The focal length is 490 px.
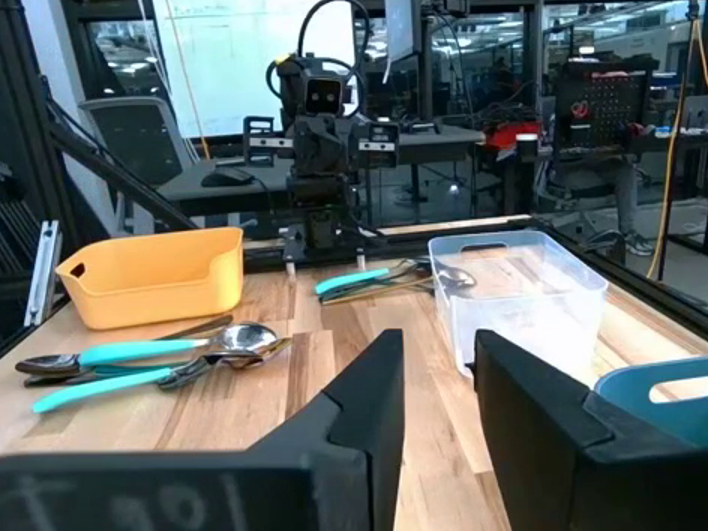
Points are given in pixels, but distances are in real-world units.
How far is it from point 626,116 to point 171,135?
2.041m

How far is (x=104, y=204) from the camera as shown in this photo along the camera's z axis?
3017 mm

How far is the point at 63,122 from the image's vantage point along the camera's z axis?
2.230 ft

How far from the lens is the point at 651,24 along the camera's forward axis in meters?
3.444

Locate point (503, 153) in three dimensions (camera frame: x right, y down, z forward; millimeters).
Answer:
(797, -595, 2523)

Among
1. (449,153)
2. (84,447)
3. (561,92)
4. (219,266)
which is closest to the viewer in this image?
(84,447)

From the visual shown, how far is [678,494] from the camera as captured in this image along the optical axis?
0.039 metres

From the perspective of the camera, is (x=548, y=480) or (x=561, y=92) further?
(x=561, y=92)

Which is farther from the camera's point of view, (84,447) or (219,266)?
(219,266)

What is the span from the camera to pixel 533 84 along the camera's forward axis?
11.193 ft

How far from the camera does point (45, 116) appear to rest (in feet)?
2.170

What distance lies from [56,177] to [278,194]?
1.643ft

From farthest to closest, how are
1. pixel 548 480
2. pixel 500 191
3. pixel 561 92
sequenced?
pixel 500 191, pixel 561 92, pixel 548 480

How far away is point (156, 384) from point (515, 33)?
11.950 ft

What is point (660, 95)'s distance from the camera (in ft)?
7.500

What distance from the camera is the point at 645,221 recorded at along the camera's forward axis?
330.8 centimetres

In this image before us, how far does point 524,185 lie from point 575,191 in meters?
0.429

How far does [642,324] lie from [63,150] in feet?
2.449

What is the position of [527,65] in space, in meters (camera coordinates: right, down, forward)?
(1.263, -1.458, 3.421)

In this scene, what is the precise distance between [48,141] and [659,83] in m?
2.577

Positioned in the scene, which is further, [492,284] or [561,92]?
[561,92]

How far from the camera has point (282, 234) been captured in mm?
901

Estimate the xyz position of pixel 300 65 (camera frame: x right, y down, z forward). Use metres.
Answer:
(-0.065, -0.251, 0.615)
